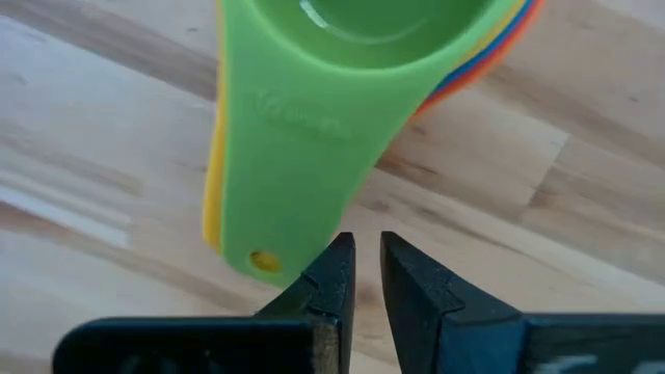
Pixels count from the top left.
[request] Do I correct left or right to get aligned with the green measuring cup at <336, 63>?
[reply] left
